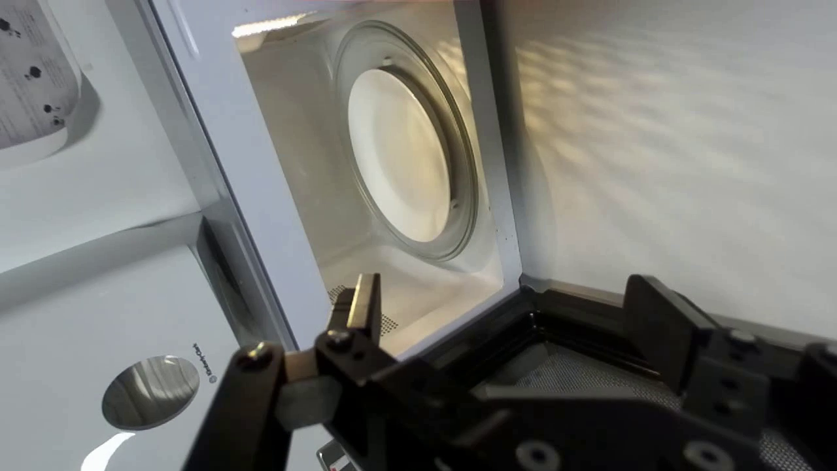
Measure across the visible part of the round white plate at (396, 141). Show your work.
Real size ≈ 19.7 cm
Edge pixels: (364, 71), (435, 237)
Size in the image = √((435 - 364)² + (237 - 71)²) = 181 px
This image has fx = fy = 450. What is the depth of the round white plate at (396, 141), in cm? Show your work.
Distance = focal length × real size / size in the image = 450 × 19.7 / 181 = 49.0 cm
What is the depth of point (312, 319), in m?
0.341
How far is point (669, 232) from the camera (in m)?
0.328
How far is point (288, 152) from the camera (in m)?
0.582
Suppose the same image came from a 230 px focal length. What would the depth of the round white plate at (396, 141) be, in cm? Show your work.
Distance = focal length × real size / size in the image = 230 × 19.7 / 181 = 25.0 cm
